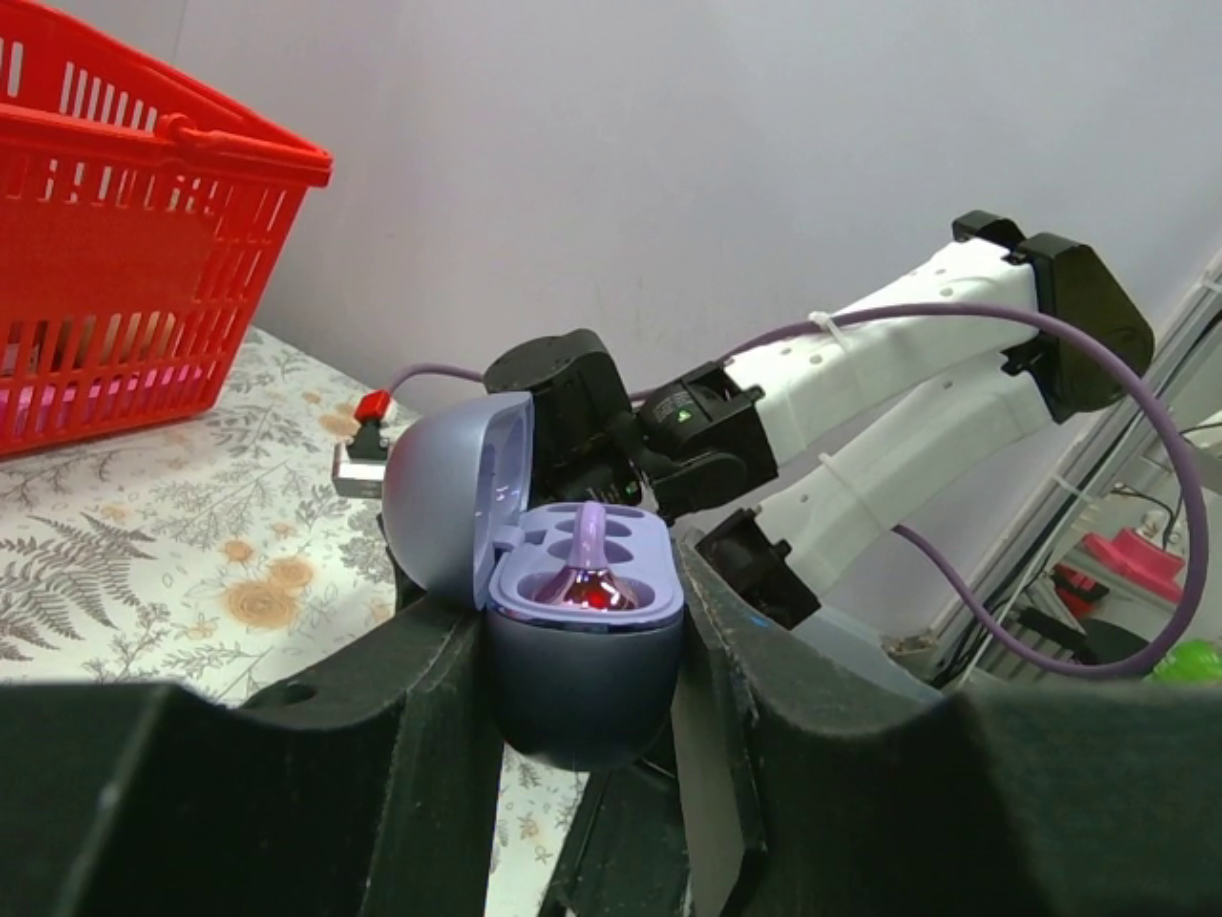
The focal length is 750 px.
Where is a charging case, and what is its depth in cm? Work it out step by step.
Position in the image: (583, 679)
Edges: (449, 409), (652, 741)
Size in pixels = √((652 - 449)² + (741 - 409)²) = 389 px
Actual size ≈ 5.3 cm
Depth = focal length × actual size / size in pixels = 750 × 5.3 / 389 = 10.2 cm
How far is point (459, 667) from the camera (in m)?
0.09
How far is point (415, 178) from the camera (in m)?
0.79
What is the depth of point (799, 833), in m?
0.06
